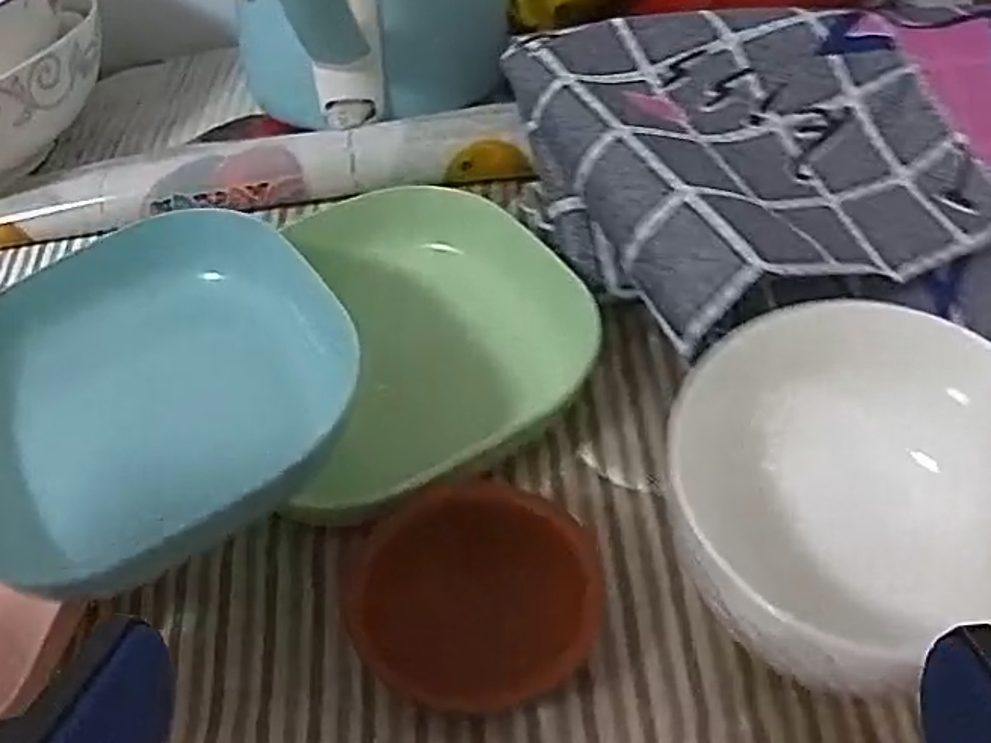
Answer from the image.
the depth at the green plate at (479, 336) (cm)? Roughly 35.2 centimetres.
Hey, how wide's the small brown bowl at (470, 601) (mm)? 71 millimetres
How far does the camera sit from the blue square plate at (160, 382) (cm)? Its depth is about 29.3 centimetres.
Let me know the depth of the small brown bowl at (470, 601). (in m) The small brown bowl at (470, 601) sits about 0.260 metres away.
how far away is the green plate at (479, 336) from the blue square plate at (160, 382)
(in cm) Best guess: 12.0 centimetres.
